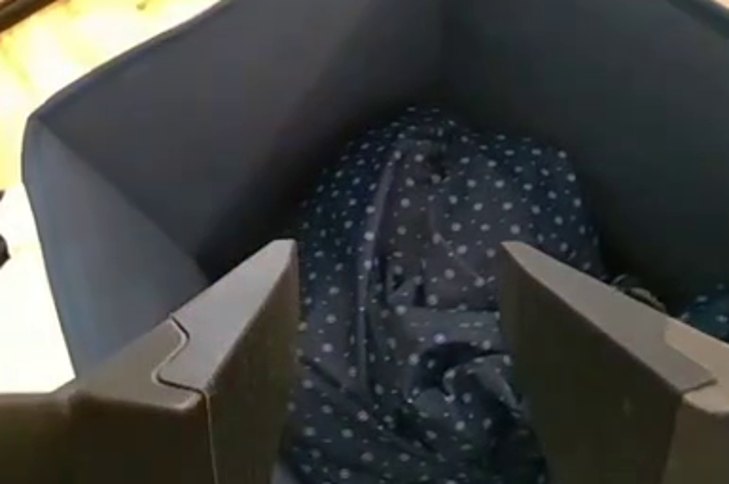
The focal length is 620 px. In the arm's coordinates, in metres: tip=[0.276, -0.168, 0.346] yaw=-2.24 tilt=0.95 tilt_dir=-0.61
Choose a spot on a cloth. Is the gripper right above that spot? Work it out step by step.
Cloth: pixel (406, 430)
Where the gripper would land: (403, 452)
Offset right in the picture ≈ 0.001 m
Offset up in the picture ≈ 0.010 m
Picture right, in the arm's axes = (cos(yaw), sin(yaw)) = (cos(-2.24), sin(-2.24)) = (-0.620, -0.784)
Picture up, in the arm's axes = (-sin(yaw), cos(yaw)) = (0.784, -0.620)
Move = offset right × picture right + offset up × picture up = 0.001 × (-0.620, -0.784) + 0.010 × (0.784, -0.620) = (0.007, -0.007) m
New position = tip + move = (0.276, -0.168) + (0.007, -0.007) = (0.283, -0.175) m
Length of the move = √(0.007² + (-0.007)²) = 0.010 m
Lined up (within 0.02 m)? 0.010 < 0.02, so yes
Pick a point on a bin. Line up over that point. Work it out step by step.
Bin: pixel (461, 4)
Where the gripper would land: (403, 452)
Offset right in the picture ≈ 0.048 m
Offset up in the picture ≈ 0.243 m
Picture right, in the arm's axes = (cos(yaw), sin(yaw)) = (cos(-2.24), sin(-2.24)) = (-0.620, -0.784)
Picture up, in the arm's axes = (-sin(yaw), cos(yaw)) = (0.784, -0.620)
Move = offset right × picture right + offset up × picture up = 0.048 × (-0.620, -0.784) + 0.243 × (0.784, -0.620) = (0.161, -0.188) m
New position = tip + move = (0.276, -0.168) + (0.161, -0.188) = (0.437, -0.356) m
Length of the move = √(0.161² + (-0.188)²) = 0.248 m
Lined up before the move (within 0.02 m)? 0.248 ≥ 0.02, so no
